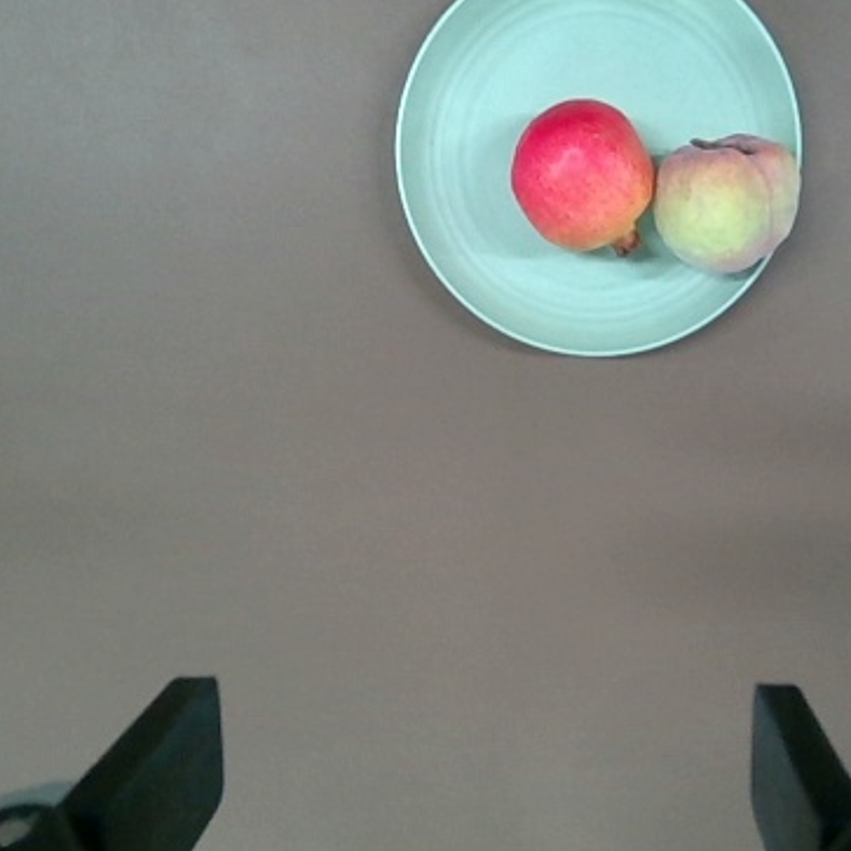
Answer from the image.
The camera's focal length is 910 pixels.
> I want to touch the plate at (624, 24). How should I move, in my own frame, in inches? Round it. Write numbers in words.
right: two inches, up: eight inches and forward: fifteen inches
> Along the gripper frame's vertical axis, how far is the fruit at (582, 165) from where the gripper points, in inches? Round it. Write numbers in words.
up: five inches
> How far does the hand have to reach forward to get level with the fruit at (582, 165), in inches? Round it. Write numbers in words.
thirteen inches
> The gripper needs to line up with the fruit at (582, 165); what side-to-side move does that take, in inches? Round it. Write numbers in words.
right: one inch
